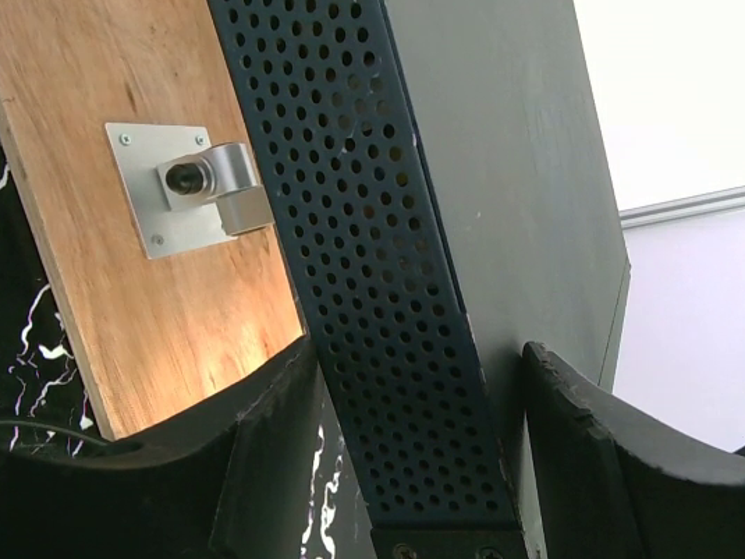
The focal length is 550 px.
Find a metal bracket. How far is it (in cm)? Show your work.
Pixel: (197, 194)
Edge pixels: (174, 125), (212, 245)
Size in pixels = sqrt((212 - 174)^2 + (245 - 125)^2) = 126 px
Actual size ≈ 10.0 cm
Distance from the camera = focal length * actual size / size in pixels = 550 * 10.0 / 126 = 43.7 cm
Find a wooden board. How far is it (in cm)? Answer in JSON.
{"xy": [100, 36], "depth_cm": 38.8}
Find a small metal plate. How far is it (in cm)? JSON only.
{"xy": [141, 145], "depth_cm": 40.4}
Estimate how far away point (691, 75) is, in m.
0.907
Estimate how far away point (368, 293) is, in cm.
12.4
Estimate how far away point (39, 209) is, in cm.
33.1
